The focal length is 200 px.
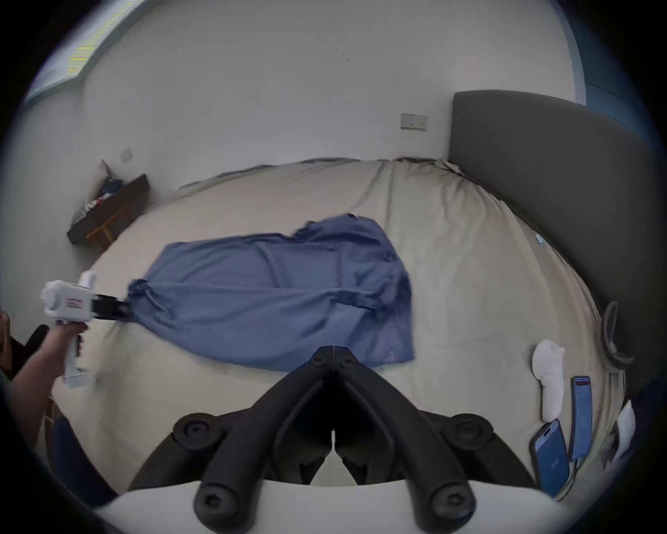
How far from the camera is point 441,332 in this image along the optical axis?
257 mm

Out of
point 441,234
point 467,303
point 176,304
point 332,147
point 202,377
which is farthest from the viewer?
point 332,147

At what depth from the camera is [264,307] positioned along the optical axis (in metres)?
0.307

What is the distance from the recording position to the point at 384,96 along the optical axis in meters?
0.813

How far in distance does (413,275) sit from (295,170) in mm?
866

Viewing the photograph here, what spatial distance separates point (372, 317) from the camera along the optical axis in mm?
279

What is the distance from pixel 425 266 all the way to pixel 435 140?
1098 millimetres

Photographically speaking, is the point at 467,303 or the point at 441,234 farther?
the point at 441,234

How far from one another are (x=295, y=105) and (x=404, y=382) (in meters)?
1.272

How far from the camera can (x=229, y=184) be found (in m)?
0.905

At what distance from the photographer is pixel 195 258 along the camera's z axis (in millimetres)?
427

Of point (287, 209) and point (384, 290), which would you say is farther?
point (287, 209)

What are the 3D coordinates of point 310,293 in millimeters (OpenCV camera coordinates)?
(-36, 42, 309)

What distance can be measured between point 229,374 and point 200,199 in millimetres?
898

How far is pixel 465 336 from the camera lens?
0.807 ft

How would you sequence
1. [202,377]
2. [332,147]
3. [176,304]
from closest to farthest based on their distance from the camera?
[202,377] → [176,304] → [332,147]

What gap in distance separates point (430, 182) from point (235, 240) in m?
0.771

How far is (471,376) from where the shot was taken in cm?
20.1

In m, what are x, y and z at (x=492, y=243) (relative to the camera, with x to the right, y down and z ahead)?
(0.416, -0.062, 0.404)

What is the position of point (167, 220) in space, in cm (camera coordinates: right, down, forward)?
(-73.4, -20.6, 66.0)

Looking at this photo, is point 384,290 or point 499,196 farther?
point 499,196

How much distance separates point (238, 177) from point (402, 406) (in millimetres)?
1236

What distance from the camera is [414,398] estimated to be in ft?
0.639
